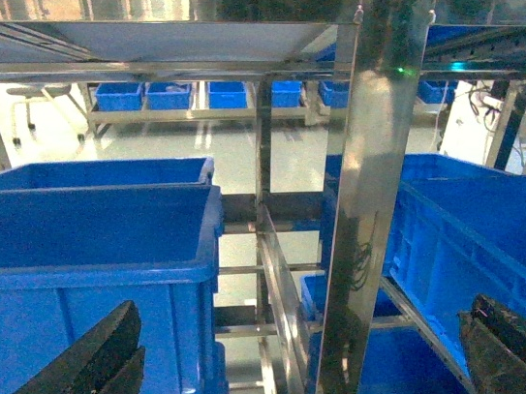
Need the left-right offset of the crate at 41,290 wrt the fingertips.

Maybe 21.5 centimeters left.

The crate at 41,290 is how far from the camera?

I'd estimate 35.3 centimeters.

